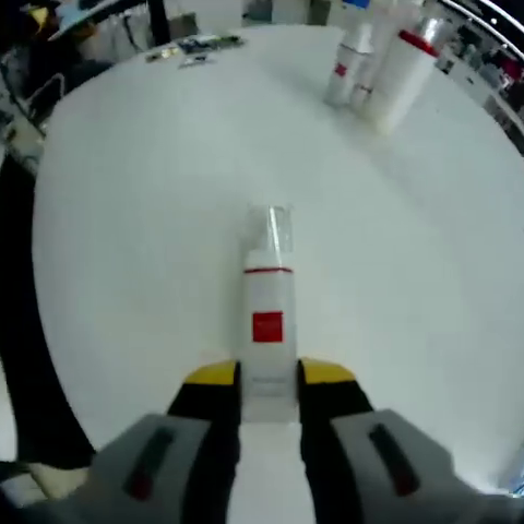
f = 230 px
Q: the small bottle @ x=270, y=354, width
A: 0.025 meters.
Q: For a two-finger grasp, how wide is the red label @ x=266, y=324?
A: 0.014 meters.
